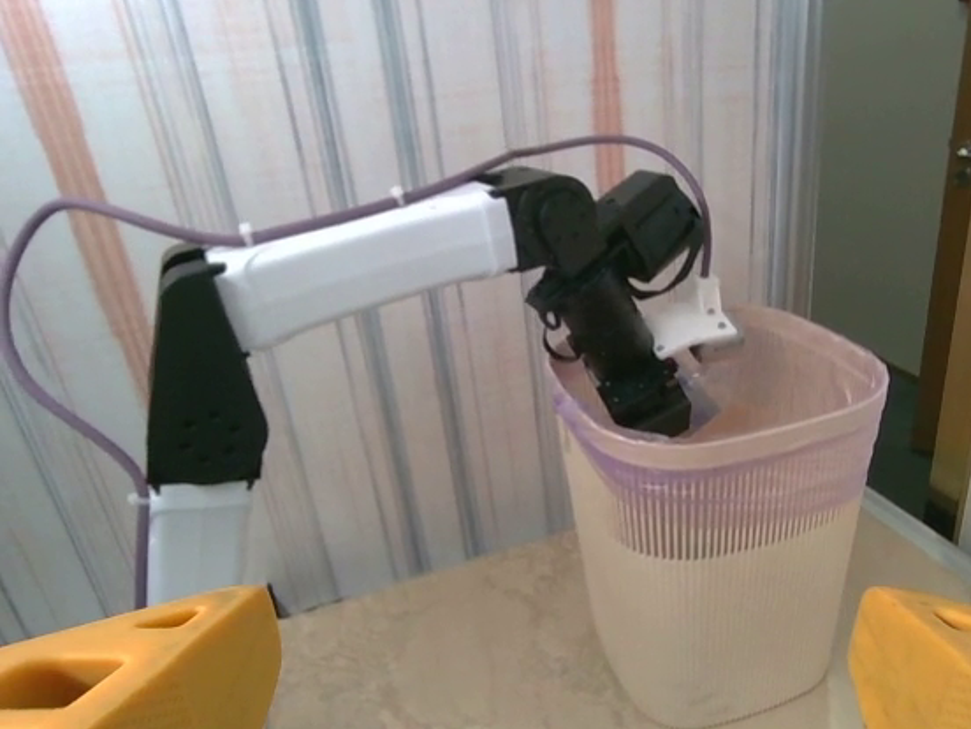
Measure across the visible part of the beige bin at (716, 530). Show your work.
Actual size ≈ 31.8 cm
Edge pixels: (715, 362), (777, 703)
Size in pixels = √((777 − 715)² + (703 − 362)²) = 347 px
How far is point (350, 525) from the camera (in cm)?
84.0
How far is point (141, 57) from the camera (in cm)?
60.8
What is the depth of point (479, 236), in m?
0.416
